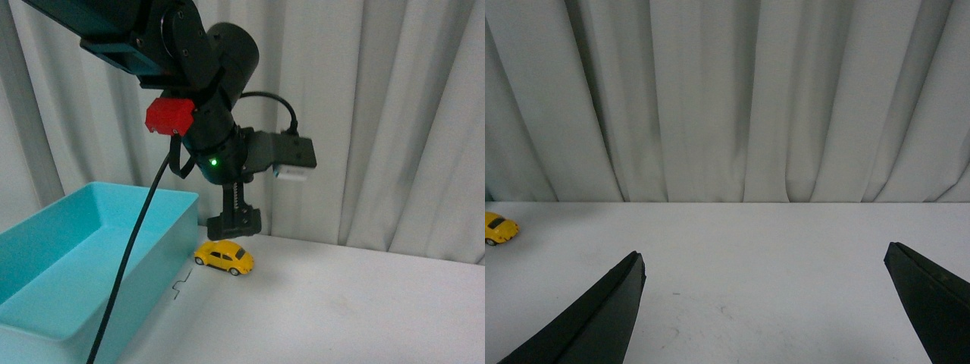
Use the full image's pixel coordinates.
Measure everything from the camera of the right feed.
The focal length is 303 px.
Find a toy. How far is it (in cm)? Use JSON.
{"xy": [499, 227], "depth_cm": 48.2}
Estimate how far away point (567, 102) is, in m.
0.460
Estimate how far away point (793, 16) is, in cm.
37.3
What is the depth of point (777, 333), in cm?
35.3
